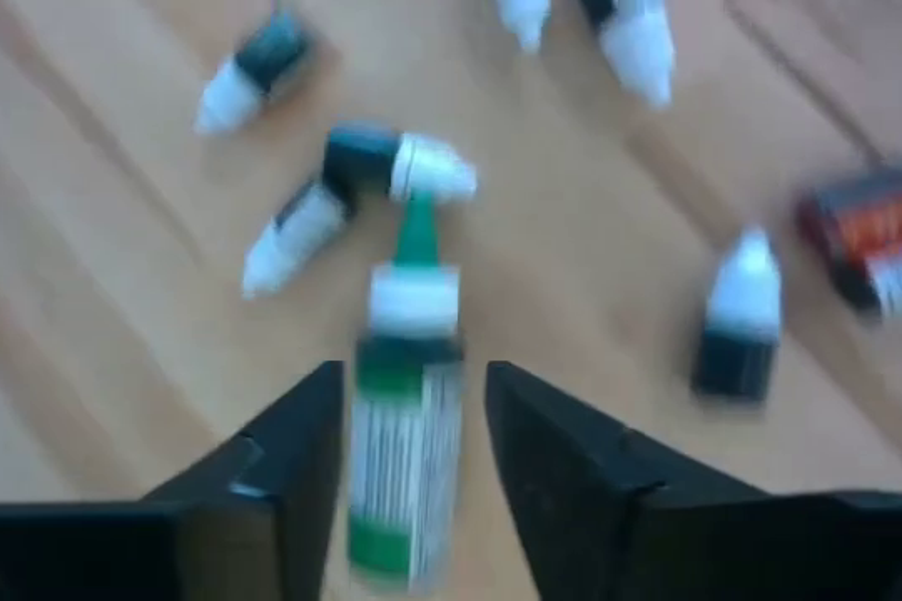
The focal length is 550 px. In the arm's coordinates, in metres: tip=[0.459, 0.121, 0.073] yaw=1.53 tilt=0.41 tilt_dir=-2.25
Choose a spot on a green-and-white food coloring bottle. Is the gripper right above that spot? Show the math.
Green-and-white food coloring bottle: pixel (403, 451)
Going straight down, the gripper lands at: (485, 330)
Error right in the image ≈ -0.019 m
Error up in the image ≈ -0.032 m
Image right, in the arm's axes = (cos(yaw), sin(yaw)) = (cos(1.53), sin(1.53)) = (0.041, 0.999)
Image up, in the arm's axes = (-sin(yaw), cos(yaw)) = (-0.999, 0.041)
Move = error right × image right + error up × image up = -0.019 × (0.041, 0.999) + (-0.032) × (-0.999, 0.041) = (0.031, -0.020) m
Target = tip + move = (0.459, 0.121) + (0.031, -0.020) = (0.490, 0.101) m
Distance to move = √(0.031² + (-0.020)²) = 0.037 m
Lined up (within 0.02 m)? 0.037 ≥ 0.02, so no
